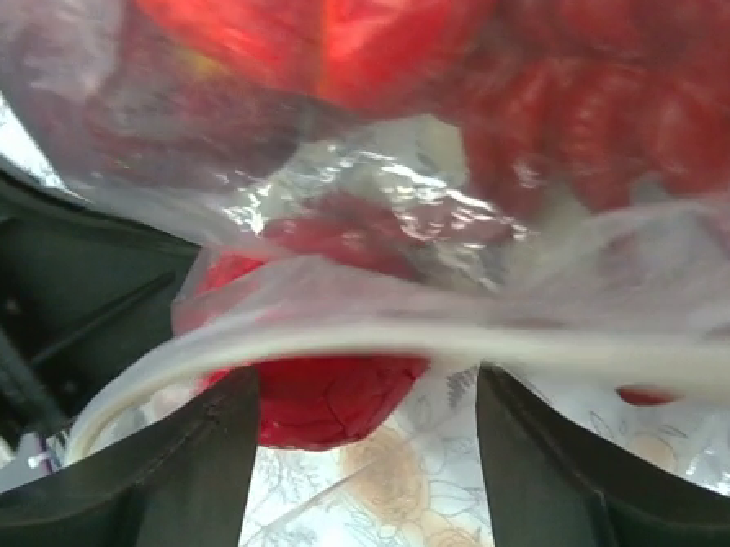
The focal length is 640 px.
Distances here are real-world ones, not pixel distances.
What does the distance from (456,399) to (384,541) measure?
73 mm

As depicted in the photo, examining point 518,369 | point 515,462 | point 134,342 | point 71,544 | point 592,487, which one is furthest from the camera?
point 134,342

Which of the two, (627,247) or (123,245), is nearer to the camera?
(627,247)

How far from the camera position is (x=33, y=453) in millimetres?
461

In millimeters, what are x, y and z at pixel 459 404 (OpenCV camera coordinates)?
(29, 40, 196)

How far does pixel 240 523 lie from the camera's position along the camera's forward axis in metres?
0.129

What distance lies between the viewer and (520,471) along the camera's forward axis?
0.103 metres

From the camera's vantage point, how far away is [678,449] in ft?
0.504

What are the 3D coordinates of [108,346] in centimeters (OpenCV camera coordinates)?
(-7.9, 2.3, 19.8)

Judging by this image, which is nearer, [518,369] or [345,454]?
[518,369]

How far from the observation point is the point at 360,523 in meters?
0.240

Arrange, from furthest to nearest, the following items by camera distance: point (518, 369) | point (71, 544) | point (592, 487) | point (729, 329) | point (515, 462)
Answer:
point (518, 369)
point (729, 329)
point (515, 462)
point (592, 487)
point (71, 544)

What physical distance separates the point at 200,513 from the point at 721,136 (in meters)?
0.118

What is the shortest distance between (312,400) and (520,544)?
6.6cm

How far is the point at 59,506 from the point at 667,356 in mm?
123

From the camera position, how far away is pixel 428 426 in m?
0.206

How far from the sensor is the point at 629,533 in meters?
0.060

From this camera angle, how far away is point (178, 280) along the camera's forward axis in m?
0.203

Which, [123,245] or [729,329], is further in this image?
[123,245]

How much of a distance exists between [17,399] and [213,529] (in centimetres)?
10.4

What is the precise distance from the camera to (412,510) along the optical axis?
22.0 centimetres

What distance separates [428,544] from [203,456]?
5.58 inches

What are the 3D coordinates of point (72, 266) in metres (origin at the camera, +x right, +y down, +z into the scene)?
(-0.086, -0.002, 0.189)
